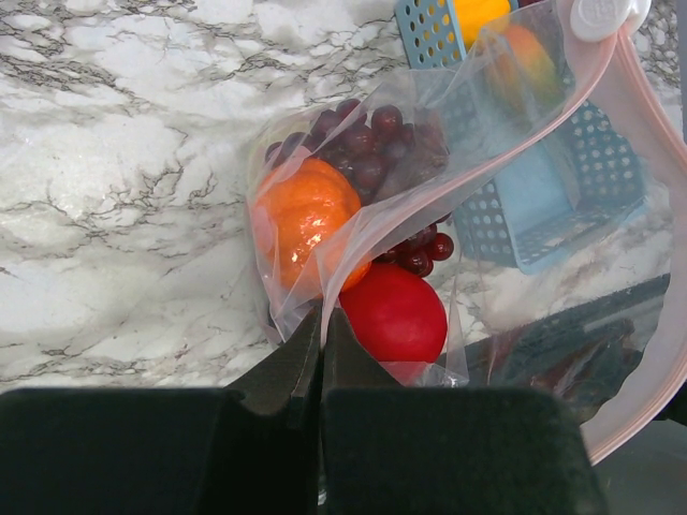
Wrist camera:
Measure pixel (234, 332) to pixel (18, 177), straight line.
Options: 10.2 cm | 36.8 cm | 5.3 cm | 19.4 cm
19.4 cm
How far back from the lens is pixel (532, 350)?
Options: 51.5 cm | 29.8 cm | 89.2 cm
51.5 cm
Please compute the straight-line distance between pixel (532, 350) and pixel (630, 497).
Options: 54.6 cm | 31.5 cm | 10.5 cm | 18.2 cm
31.5 cm
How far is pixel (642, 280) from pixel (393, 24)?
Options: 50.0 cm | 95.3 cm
50.0 cm
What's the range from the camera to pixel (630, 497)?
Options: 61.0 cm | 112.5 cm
61.0 cm
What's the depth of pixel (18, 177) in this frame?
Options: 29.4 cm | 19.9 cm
29.4 cm
